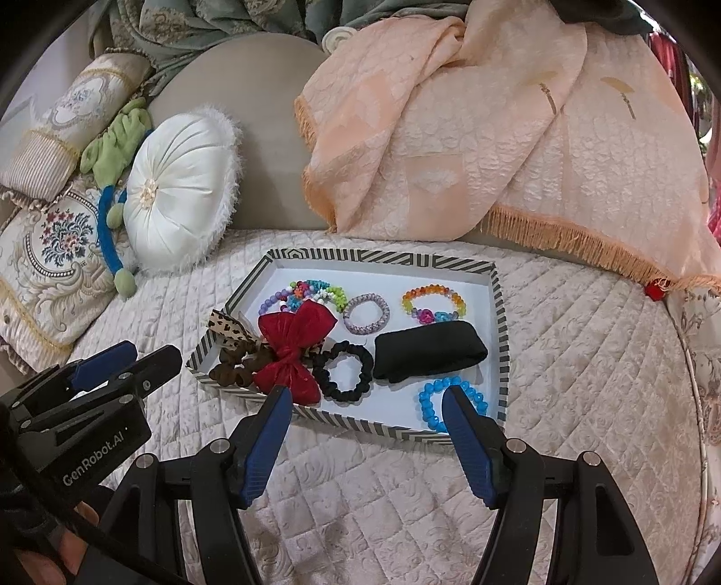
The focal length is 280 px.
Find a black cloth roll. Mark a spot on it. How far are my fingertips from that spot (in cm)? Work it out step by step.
Where the fingertips would meet: at (365, 395), depth ≈ 12.9 cm
Black cloth roll: at (428, 351), depth ≈ 25.3 cm
Ahead = object depth − fingertip depth = 25.3 − 12.9 = 12.4 cm
Right of the fingertips ≈ 6.0 cm
Down from the fingertips ≈ -0.6 cm
Straight-line distance = √(ahead² + right² + down²) = √(12.4² + 6.0² + (-0.6)²) = 13.8 cm
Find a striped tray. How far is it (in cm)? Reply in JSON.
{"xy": [500, 311], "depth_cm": 27.4}
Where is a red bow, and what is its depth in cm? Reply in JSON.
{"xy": [295, 347], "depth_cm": 27.2}
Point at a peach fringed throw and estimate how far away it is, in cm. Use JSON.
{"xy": [496, 135], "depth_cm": 28.5}
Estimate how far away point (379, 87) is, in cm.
31.0
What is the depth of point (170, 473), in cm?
6.2
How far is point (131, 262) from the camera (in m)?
0.522
